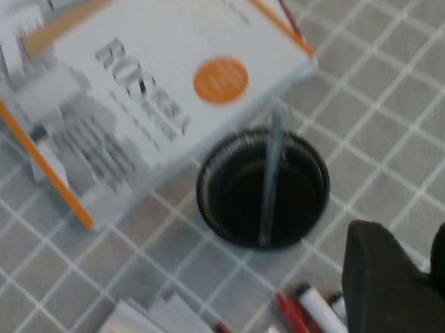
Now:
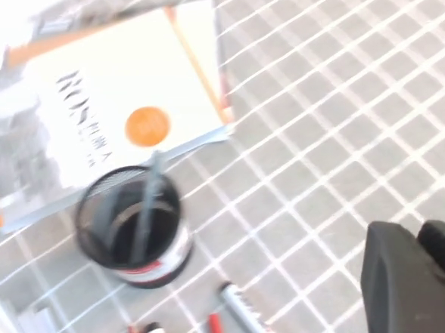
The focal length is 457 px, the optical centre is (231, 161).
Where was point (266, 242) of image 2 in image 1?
[400, 173]
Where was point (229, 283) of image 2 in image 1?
hidden
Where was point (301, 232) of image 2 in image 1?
[439, 152]
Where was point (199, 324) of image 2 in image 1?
hidden
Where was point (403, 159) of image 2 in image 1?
out of view
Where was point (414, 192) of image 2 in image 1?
out of view
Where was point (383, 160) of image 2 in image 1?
out of view
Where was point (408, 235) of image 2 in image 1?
on the gripper
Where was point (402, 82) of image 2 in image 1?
out of view
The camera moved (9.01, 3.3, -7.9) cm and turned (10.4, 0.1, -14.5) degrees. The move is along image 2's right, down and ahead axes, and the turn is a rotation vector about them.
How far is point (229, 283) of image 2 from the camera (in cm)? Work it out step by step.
In image 1: hidden, so can't triangulate
Depth by eye ~ 43.5 cm
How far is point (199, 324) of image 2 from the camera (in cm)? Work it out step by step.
In image 1: hidden, so can't triangulate
Depth by eye ~ 43.1 cm
